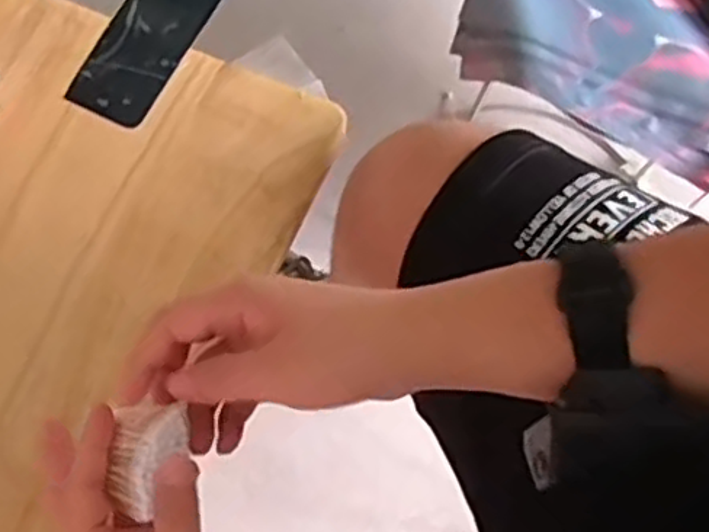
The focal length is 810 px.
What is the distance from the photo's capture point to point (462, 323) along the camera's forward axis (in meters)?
0.374

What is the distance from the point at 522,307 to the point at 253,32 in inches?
37.18

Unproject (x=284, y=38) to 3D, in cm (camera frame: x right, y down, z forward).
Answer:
(-10.7, -31.2, 121.5)

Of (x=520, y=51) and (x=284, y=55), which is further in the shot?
(x=284, y=55)

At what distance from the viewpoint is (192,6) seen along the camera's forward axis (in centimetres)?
61.0

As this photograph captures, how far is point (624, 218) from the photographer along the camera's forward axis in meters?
0.503

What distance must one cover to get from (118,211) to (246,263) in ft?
0.306

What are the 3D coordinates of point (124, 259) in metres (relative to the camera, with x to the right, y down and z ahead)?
(-0.153, -0.005, 0.532)

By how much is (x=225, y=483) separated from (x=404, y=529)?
0.734 feet

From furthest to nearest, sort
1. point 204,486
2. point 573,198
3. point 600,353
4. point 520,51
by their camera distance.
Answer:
point 204,486 > point 520,51 > point 573,198 > point 600,353

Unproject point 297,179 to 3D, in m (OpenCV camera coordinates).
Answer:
(-0.041, -0.056, 0.571)

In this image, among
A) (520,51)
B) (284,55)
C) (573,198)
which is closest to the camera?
(573,198)

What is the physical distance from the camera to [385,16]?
1.257 m

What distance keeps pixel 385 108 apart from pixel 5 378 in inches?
32.57

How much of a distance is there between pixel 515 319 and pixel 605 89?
41.6 centimetres

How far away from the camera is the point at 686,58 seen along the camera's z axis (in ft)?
2.425

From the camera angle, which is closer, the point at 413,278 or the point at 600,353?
the point at 600,353

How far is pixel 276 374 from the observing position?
0.381 m

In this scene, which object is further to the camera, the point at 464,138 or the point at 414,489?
the point at 414,489

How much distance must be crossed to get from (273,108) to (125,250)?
5.63 inches

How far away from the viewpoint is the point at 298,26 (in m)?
1.228

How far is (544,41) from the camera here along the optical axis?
735 mm

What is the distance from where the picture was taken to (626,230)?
499 mm
